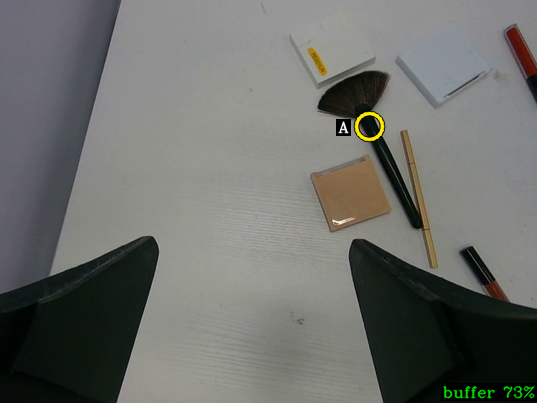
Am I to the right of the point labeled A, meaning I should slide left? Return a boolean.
false

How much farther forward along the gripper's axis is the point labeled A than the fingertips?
0.215 metres

